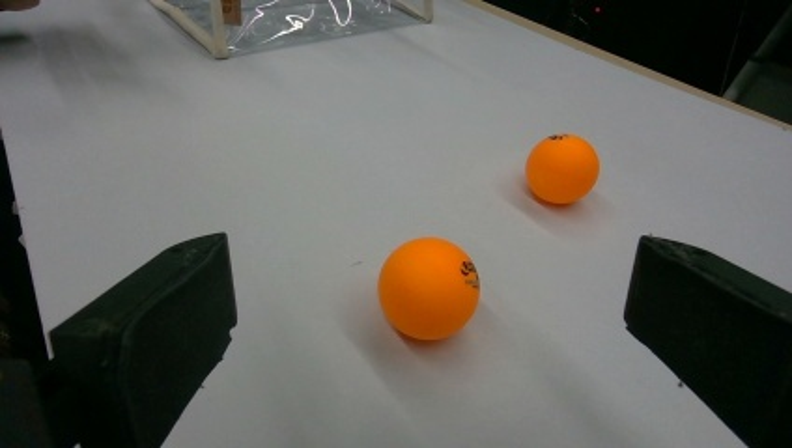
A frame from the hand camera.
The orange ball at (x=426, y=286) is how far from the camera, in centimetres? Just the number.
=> 14.6
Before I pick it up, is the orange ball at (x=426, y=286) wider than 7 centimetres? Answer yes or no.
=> No.
